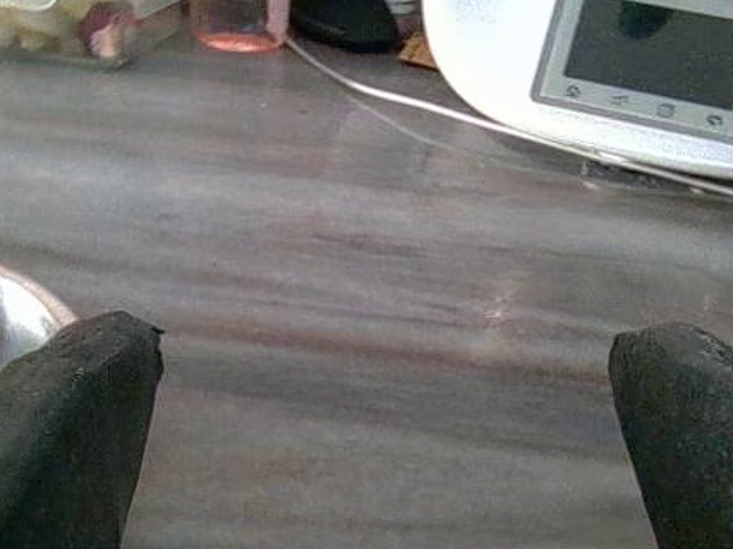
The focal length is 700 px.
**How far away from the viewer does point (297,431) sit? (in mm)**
~194 mm

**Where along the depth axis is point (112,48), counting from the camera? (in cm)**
~44.6 cm

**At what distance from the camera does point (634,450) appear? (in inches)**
~3.7 in

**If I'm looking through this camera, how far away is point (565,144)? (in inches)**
~15.8 in

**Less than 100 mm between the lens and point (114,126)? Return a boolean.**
False

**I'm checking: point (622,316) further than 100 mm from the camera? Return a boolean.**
True

